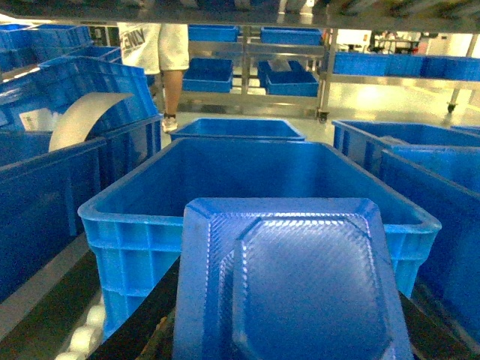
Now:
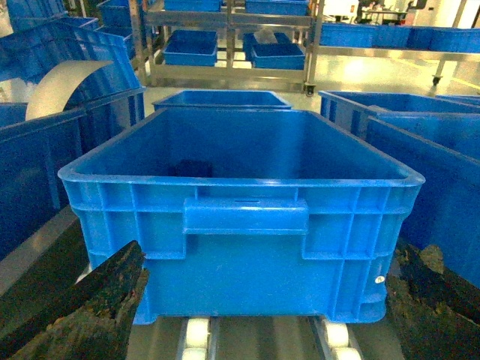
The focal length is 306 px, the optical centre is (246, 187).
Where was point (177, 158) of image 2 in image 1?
[191, 187]
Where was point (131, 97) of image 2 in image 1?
[149, 125]
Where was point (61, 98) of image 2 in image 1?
[83, 129]
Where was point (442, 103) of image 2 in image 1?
[457, 135]
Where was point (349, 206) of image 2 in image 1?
hidden
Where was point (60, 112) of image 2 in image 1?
[81, 143]
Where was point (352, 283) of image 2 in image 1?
hidden
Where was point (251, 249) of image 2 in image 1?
hidden
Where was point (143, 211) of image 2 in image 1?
[158, 250]
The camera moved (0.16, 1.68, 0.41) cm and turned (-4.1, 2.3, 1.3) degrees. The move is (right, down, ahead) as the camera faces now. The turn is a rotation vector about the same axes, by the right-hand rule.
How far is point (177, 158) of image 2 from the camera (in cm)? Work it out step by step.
Same point in image 1: (191, 187)
Lens distortion: small
Corrected for the turn = (191, 187) rotated by (4.1, -2.3, -1.3) degrees = (178, 166)
Disparity in y = 166 - 158 = 8 px, too small to triangulate
Depth by eye: about 66.2 cm
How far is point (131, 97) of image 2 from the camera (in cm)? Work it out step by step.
Same point in image 1: (149, 125)
Lens distortion: small
Corrected for the turn = (149, 125) rotated by (4.1, -2.3, -1.3) degrees = (132, 103)
Disparity in y = 103 - 97 = 6 px, too small to triangulate
Depth by eye: about 90.7 cm
